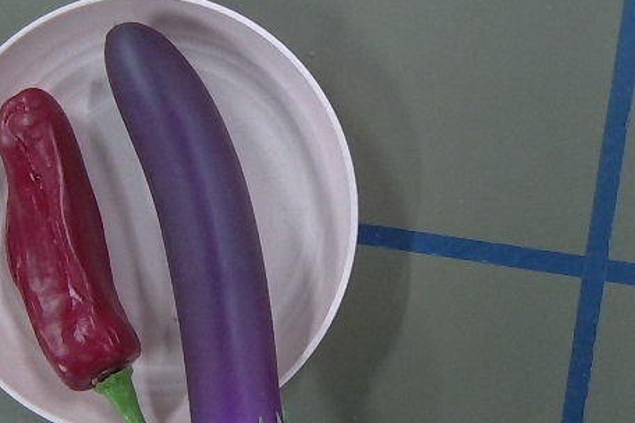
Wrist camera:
For my depth test, please say which of the purple eggplant and the pink plate is the farther object.
Options: the pink plate | the purple eggplant
the pink plate
Longest side of the red chili — how long?
Options: 13.3 cm | 6.7 cm
13.3 cm
How far does the red chili lie from the point of view of this shot?
Options: 19.2 cm | 28.1 cm
28.1 cm
